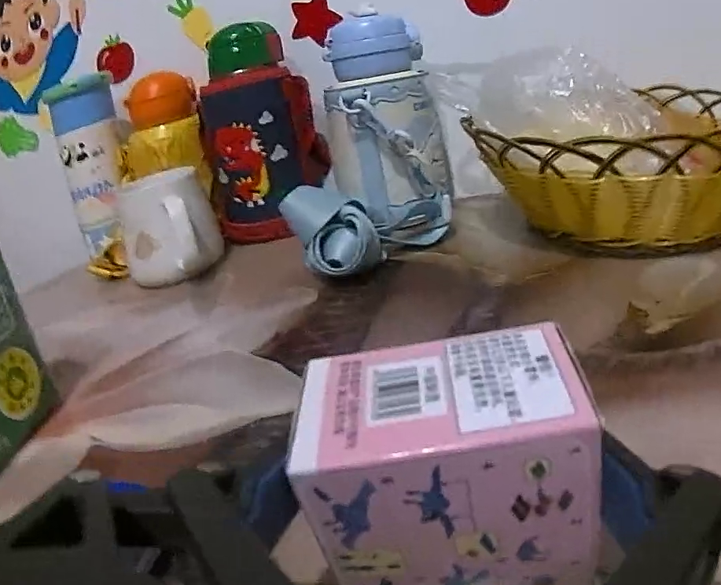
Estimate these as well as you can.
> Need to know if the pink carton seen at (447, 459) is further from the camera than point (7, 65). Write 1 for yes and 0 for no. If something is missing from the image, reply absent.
0
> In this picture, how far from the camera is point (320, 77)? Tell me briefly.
Roughly 20.7 inches from the viewpoint.
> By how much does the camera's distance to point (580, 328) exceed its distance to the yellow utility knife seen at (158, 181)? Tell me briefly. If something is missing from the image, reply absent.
absent
